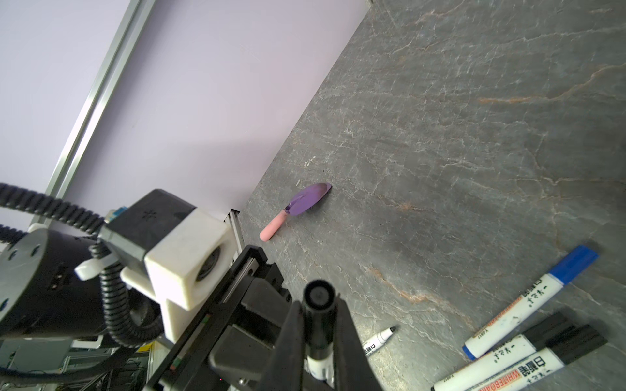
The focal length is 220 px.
<question>nearer the camera? pixel x=445, y=248 or pixel x=403, y=149</question>
<answer>Checking pixel x=445, y=248 against pixel x=403, y=149, the one with less depth is pixel x=445, y=248.</answer>
<question>From the camera, how far is pixel x=474, y=74? (in cm)</question>
<answer>The camera is separated from pixel x=474, y=74 by 31.8 cm.</answer>
<question>Give the 3D distance separating pixel x=542, y=144 and pixel x=445, y=248. (in cm)</question>
<answer>A string stretched from pixel x=542, y=144 to pixel x=445, y=248 would measure 14.6 cm.</answer>
<question>what is distance of pixel x=331, y=135 to the camera
(in cm)</question>
<answer>The camera is separated from pixel x=331, y=135 by 49.9 cm.</answer>
<question>Find the depth of pixel x=542, y=144. (in cm)</question>
<answer>Looking through the camera, pixel x=542, y=144 is about 23.8 cm away.</answer>
